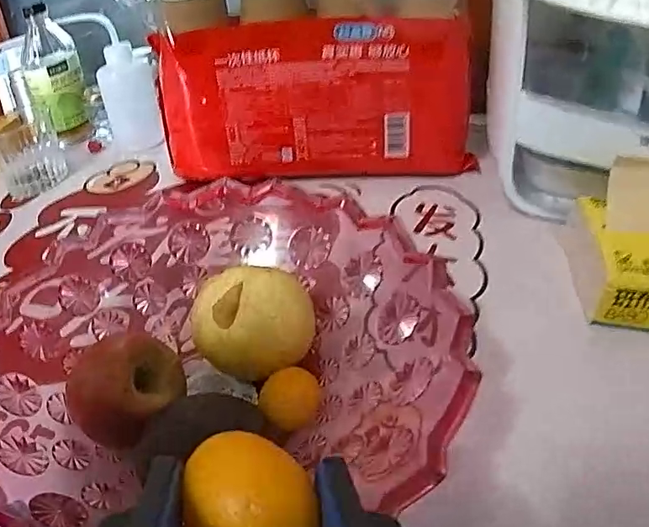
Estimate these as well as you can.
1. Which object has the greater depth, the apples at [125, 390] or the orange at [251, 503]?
I think the apples.
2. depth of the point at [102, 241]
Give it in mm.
About 324 millimeters from the camera.
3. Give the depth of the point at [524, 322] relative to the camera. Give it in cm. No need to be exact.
That's 34 centimeters.
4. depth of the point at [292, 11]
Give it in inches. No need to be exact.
It's about 16 inches away.
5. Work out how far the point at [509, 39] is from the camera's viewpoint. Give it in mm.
Approximately 360 millimeters.
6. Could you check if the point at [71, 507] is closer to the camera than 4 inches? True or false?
false
